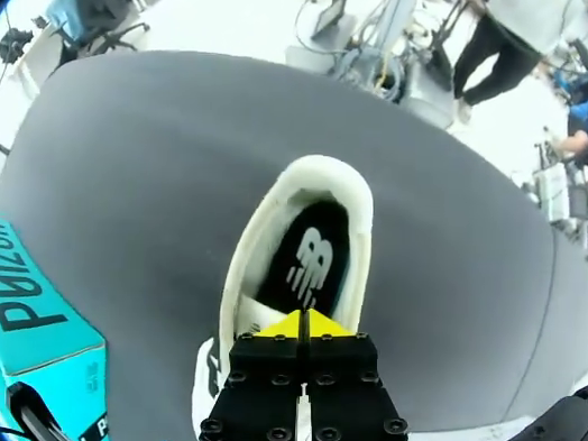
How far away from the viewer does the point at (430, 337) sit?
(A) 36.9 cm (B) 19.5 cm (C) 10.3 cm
(B) 19.5 cm
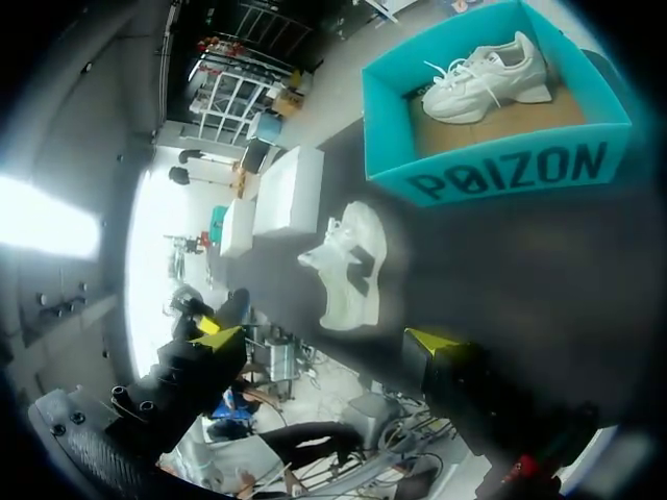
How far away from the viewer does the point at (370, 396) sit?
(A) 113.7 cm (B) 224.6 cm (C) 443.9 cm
(A) 113.7 cm
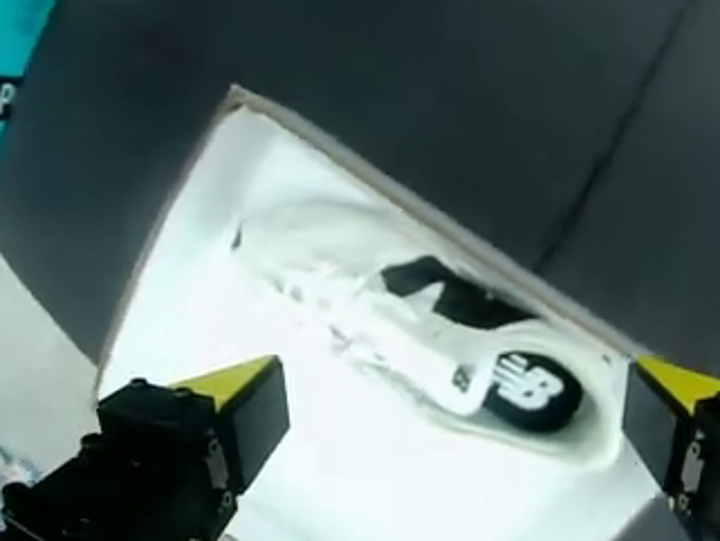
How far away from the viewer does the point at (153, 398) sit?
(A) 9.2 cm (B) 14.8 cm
(A) 9.2 cm
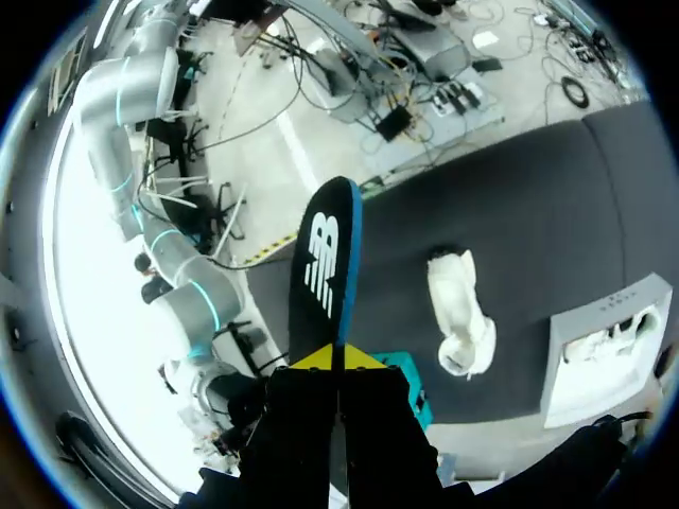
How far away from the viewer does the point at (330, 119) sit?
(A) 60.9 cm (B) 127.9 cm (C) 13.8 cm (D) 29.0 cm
(B) 127.9 cm
